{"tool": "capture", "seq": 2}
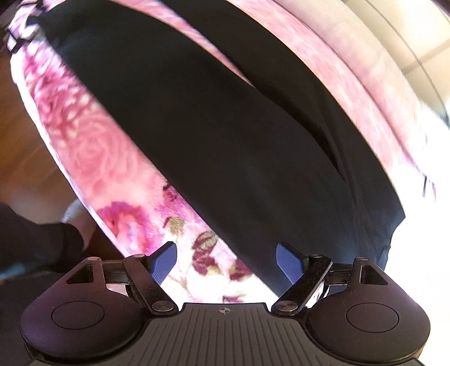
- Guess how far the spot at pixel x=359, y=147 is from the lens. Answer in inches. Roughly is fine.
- around 16 inches
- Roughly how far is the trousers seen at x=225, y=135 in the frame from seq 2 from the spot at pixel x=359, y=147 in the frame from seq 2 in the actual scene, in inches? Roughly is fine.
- around 14 inches
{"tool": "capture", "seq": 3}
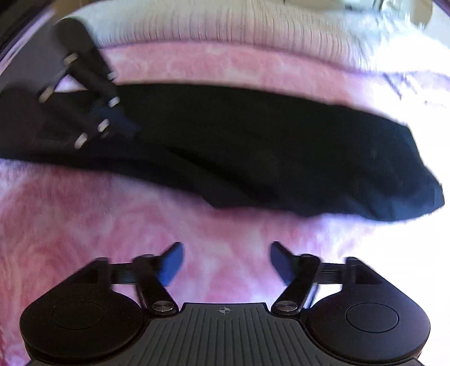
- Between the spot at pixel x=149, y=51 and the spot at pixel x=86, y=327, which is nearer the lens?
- the spot at pixel x=86, y=327
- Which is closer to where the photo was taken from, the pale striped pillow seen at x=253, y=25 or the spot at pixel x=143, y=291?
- the spot at pixel x=143, y=291
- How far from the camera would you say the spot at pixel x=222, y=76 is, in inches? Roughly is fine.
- around 15 inches
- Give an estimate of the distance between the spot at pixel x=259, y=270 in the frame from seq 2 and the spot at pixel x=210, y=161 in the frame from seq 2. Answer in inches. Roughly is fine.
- around 6 inches
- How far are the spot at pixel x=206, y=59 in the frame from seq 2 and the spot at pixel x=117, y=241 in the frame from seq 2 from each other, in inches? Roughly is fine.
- around 13 inches
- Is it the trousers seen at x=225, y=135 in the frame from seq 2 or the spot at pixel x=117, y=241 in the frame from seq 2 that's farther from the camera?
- the trousers seen at x=225, y=135 in the frame from seq 2
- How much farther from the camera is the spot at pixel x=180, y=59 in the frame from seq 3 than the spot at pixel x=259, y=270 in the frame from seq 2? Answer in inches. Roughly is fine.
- 6 inches
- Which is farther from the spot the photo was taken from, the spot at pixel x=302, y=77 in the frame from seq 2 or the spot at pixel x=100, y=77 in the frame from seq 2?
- the spot at pixel x=302, y=77 in the frame from seq 2
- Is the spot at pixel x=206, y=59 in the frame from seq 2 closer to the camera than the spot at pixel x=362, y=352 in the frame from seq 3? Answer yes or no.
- no
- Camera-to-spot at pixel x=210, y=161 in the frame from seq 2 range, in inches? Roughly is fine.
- around 11 inches
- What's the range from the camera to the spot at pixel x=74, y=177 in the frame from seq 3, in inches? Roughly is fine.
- around 9 inches
